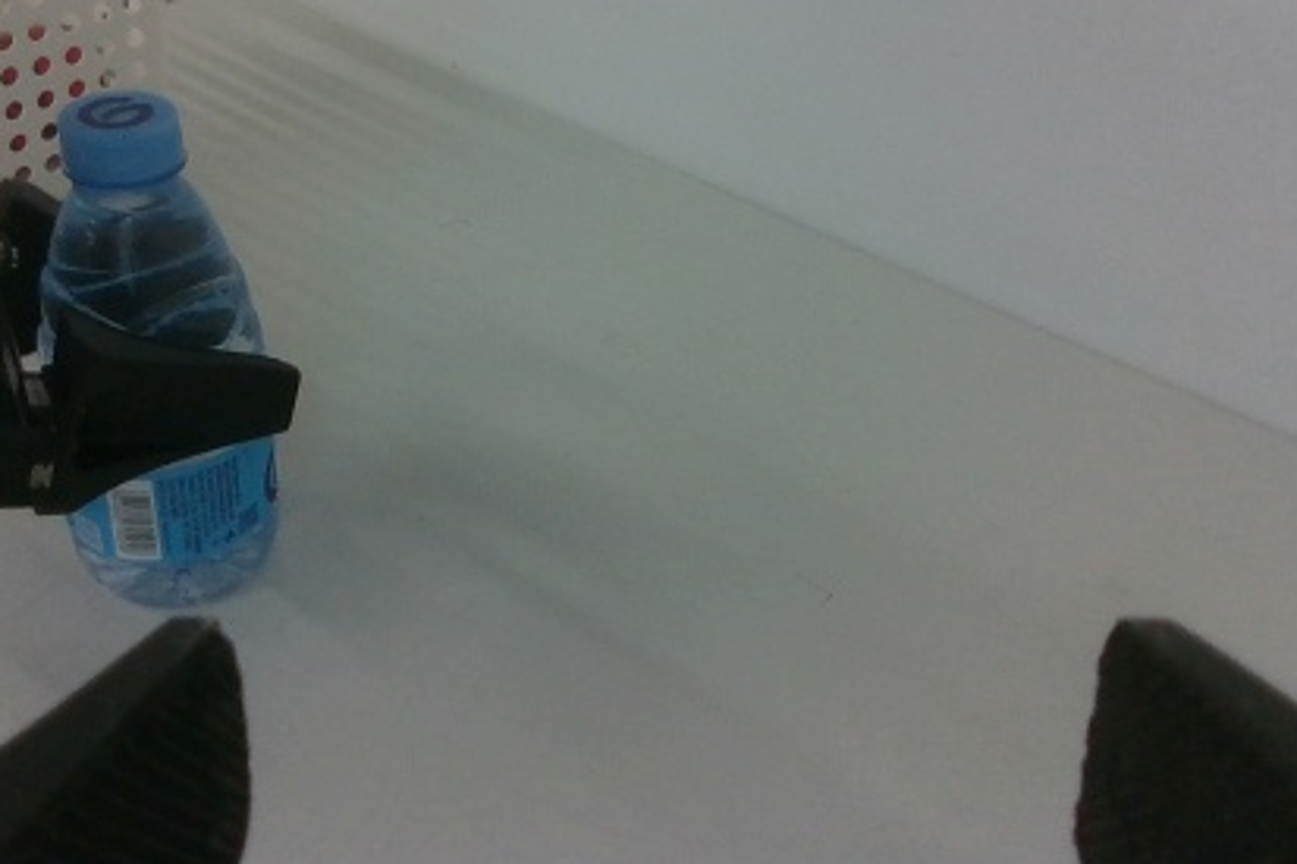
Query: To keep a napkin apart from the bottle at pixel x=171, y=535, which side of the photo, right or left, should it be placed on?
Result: right
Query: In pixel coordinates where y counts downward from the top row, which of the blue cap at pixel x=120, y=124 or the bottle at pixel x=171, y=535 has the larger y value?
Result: the bottle
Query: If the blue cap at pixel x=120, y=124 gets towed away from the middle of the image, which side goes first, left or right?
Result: left
